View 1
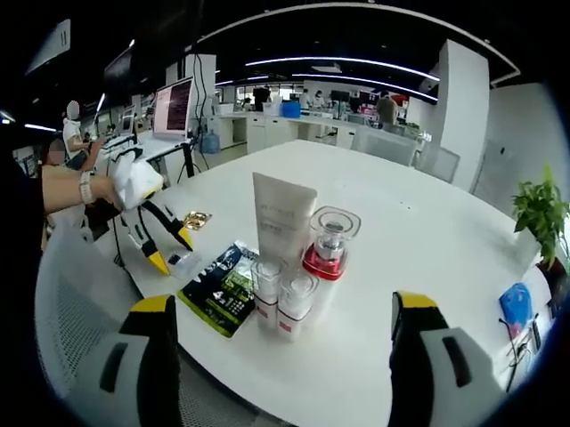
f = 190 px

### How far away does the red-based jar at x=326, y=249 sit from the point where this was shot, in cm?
About 14.7 centimetres.

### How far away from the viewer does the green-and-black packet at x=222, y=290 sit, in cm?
About 25.7 centimetres.

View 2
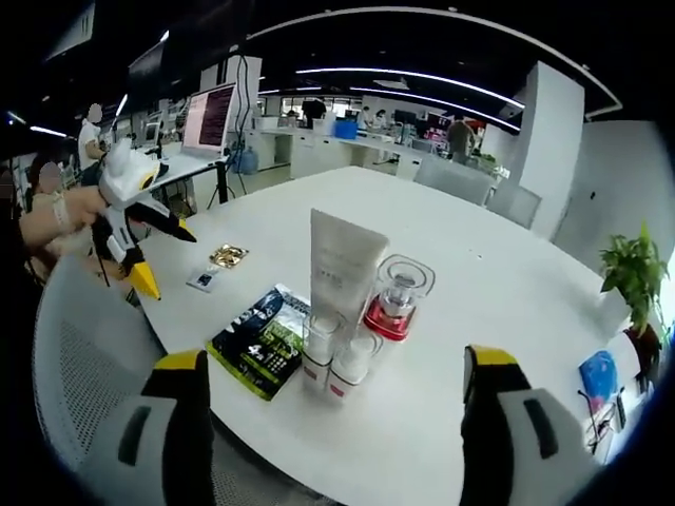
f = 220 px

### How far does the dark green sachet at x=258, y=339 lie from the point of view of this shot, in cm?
About 25.9 centimetres.

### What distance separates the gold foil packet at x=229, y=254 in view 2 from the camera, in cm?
About 40.4 centimetres.

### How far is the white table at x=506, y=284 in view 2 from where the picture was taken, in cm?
About 41.2 centimetres.

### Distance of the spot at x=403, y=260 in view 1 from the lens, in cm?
About 31.4 centimetres.

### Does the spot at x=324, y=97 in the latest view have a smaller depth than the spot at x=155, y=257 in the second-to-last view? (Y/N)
N.

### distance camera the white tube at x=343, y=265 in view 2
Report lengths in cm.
About 15.8 centimetres.

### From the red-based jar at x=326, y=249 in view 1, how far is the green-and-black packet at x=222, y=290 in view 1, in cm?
About 18.9 centimetres.

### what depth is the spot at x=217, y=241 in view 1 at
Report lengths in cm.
About 35.3 centimetres.

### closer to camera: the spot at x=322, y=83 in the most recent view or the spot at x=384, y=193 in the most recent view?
The spot at x=384, y=193 in the most recent view.

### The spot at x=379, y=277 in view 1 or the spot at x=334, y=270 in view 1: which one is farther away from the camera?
The spot at x=379, y=277 in view 1.

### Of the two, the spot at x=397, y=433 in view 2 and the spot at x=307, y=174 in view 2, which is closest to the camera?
The spot at x=397, y=433 in view 2.

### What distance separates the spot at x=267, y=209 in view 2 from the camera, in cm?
About 59.2 centimetres.

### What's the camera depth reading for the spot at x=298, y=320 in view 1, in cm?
About 15.6 centimetres.

